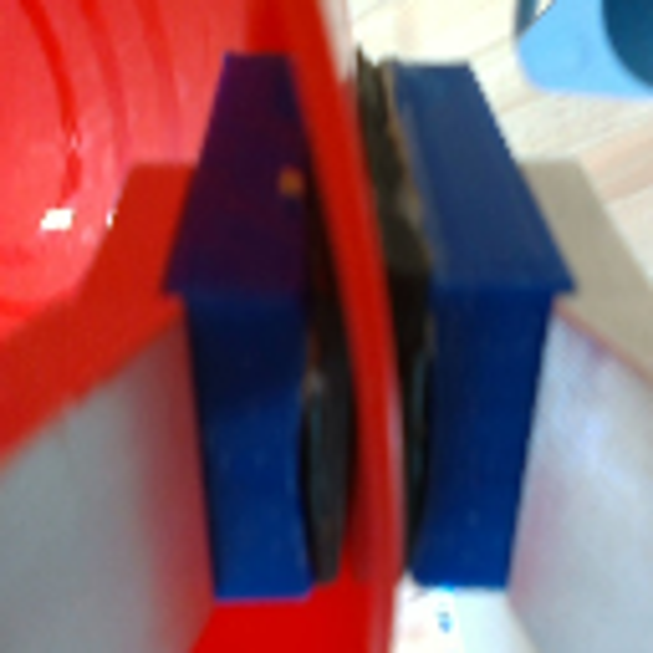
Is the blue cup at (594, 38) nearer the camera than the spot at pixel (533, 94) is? Yes.
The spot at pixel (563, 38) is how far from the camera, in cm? Close to 28.6 cm.
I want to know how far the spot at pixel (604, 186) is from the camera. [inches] Estimated at 15.6 in.
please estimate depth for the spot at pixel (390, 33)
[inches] 13.6 in from the camera.
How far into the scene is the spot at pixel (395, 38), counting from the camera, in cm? Somewhere near 34.7 cm.
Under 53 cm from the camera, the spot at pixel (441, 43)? Yes.
